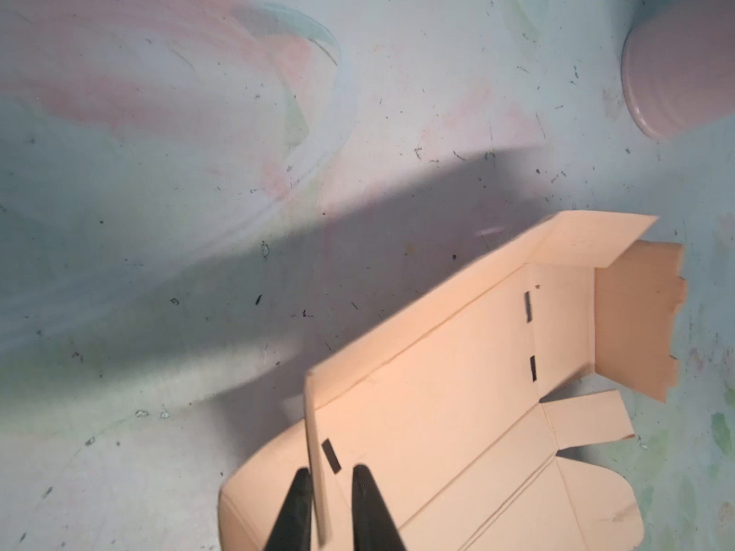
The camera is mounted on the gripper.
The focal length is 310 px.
| the spot at pixel 544,466 camera range | 0.215 metres |
| the spot at pixel 358,305 z-depth | 0.175 metres |
| the spot at pixel 301,92 camera depth | 0.169 metres |
